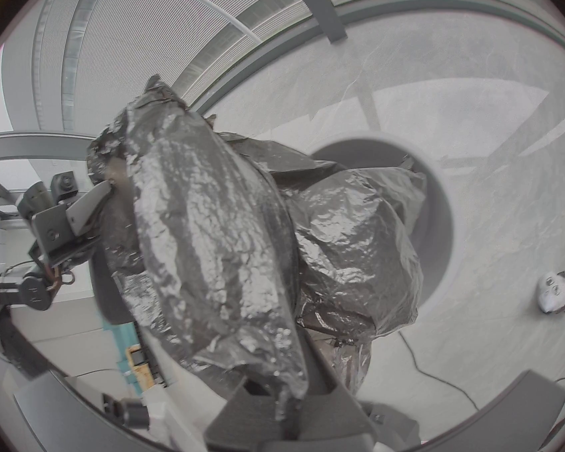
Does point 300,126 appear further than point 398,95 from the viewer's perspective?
Yes

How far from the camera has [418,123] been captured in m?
0.296

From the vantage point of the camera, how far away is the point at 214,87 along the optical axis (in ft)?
2.300

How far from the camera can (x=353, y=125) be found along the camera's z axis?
1.267ft

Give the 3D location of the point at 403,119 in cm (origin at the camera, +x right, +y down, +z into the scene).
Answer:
(28.0, -25.3, 31.4)

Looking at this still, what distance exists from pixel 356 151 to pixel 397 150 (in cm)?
4.5

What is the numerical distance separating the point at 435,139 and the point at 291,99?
1.424 feet

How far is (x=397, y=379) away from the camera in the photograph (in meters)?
0.292

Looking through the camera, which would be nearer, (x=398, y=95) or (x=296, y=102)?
(x=398, y=95)

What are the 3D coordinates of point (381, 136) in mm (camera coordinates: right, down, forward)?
(99, -92, 150)

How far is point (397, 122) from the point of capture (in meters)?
0.324

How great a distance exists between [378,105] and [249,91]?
1.741 ft

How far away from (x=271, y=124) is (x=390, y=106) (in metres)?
0.372

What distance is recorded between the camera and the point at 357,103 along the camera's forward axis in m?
0.376

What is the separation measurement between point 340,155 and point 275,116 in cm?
45.8

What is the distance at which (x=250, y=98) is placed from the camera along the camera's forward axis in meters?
0.609

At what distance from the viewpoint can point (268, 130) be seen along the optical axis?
55.2cm

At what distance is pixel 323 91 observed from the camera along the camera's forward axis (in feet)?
1.408

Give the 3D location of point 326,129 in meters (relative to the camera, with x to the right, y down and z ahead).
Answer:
(0.119, -0.263, 0.430)

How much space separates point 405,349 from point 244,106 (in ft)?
3.179

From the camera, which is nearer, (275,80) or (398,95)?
(398,95)
